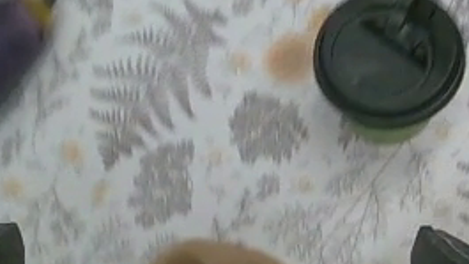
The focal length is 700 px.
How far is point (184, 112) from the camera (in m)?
0.56
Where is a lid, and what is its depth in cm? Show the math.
Pixel: (388, 46)
Opposite edges: (338, 6), (439, 108)
Size in the image = sqrt((439 - 338)^2 + (108 - 6)^2) = 144 px
Real size ≈ 8.6 cm
Depth = focal length * real size / size in the image = 700 * 8.6 / 144 = 41.8 cm
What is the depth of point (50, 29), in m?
0.60
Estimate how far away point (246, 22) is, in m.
0.56
